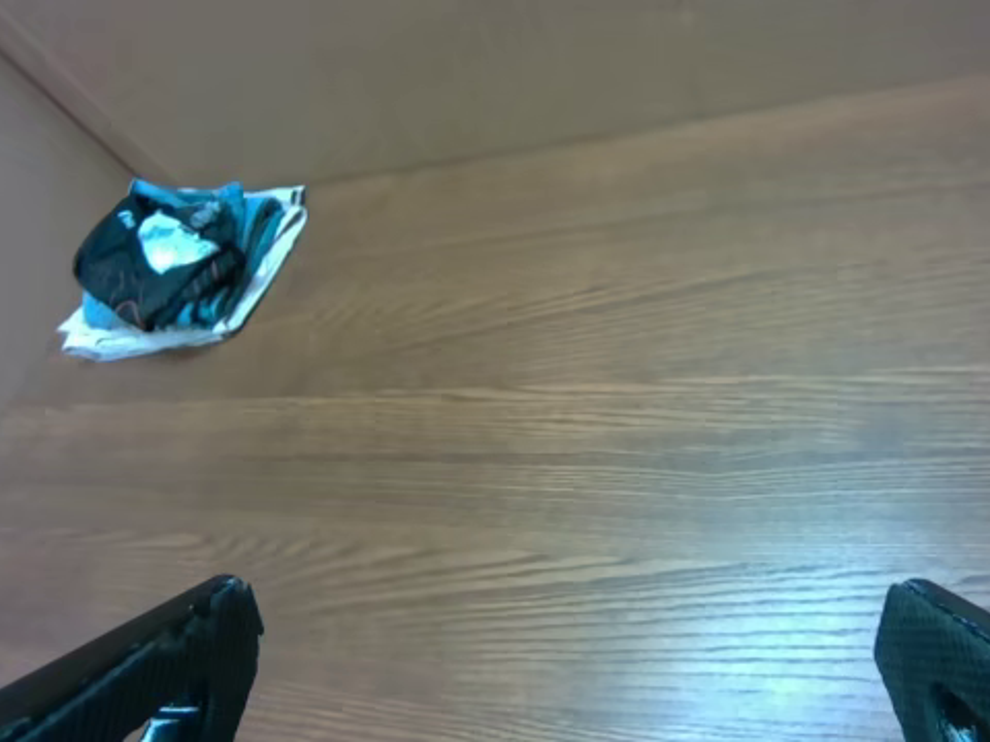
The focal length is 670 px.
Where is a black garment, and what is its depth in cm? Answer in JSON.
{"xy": [149, 295], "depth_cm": 78.5}
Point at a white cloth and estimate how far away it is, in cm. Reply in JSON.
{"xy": [93, 343], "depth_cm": 86.5}
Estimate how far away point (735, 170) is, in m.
0.73
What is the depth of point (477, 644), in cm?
51.6
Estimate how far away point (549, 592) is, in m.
0.52
